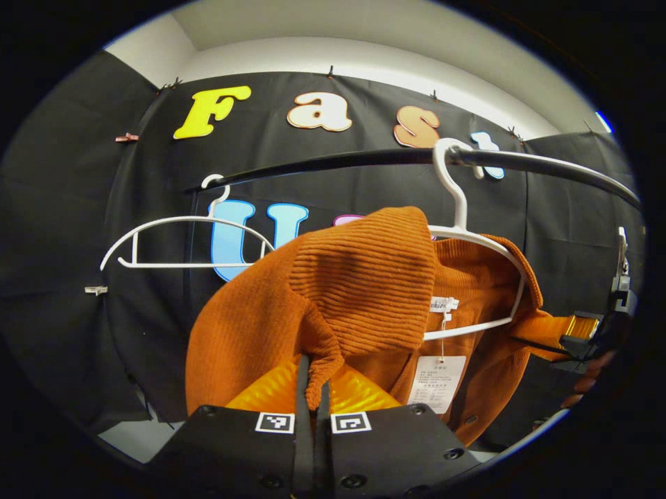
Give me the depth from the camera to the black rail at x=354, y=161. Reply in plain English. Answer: Depth: 215 millimeters.
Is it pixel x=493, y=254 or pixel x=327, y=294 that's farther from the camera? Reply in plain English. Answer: Pixel x=493, y=254 is the farther one.
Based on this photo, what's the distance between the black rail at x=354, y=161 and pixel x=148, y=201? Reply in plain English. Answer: Approximately 809 millimeters.
